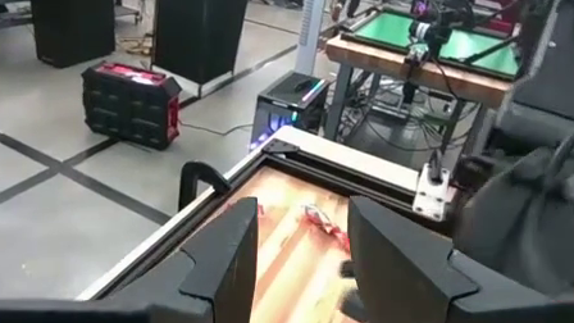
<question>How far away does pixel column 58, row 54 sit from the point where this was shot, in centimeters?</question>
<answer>322.2 cm</answer>
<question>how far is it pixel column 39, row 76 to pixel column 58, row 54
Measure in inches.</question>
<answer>9.9 in</answer>
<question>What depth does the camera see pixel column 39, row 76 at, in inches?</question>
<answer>121.8 in</answer>
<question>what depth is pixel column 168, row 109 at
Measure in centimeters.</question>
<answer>231.8 cm</answer>
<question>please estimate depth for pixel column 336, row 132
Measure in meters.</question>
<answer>2.029 m</answer>
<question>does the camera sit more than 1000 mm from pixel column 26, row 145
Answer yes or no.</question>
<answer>yes</answer>
